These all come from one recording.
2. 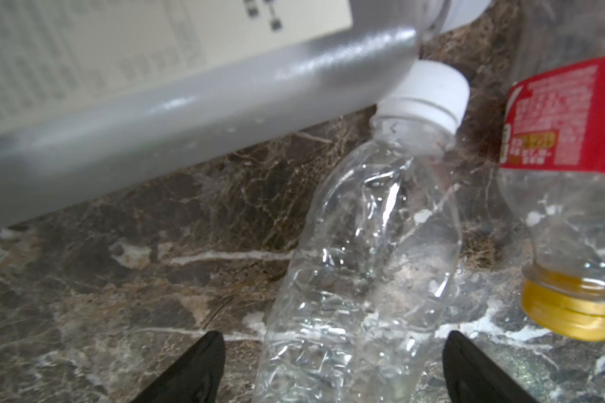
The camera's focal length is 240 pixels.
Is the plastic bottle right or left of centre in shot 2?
right
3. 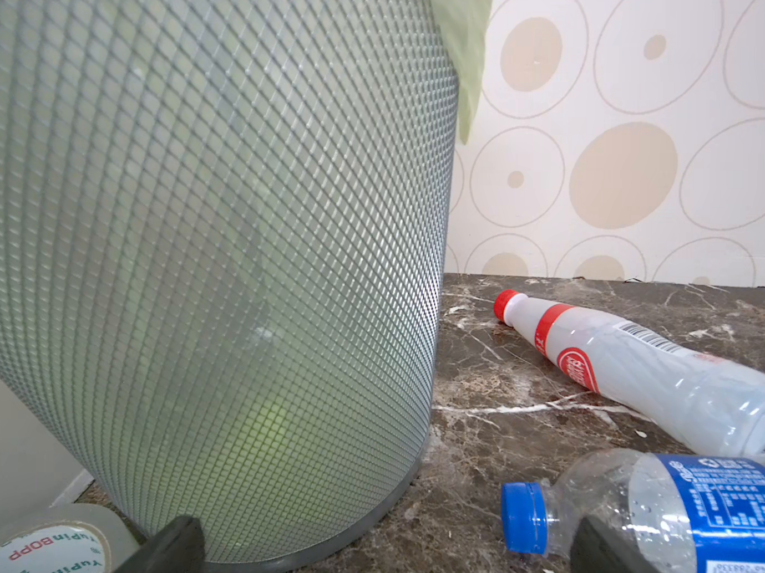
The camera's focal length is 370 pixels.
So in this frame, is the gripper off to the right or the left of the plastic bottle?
left
